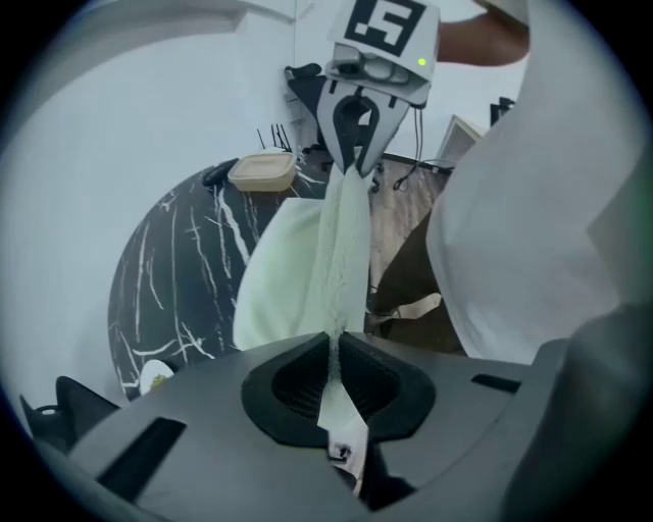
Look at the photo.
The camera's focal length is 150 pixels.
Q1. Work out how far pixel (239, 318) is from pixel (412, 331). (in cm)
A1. 42.8 cm

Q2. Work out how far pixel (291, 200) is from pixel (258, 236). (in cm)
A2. 10.7 cm

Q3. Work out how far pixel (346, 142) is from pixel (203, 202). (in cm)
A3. 41.1 cm

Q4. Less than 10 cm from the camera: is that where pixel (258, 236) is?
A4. nope

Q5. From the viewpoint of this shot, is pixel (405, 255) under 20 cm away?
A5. nope

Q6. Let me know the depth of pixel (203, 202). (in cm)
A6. 34.1 cm

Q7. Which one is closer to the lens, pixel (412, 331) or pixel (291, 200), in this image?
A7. pixel (291, 200)

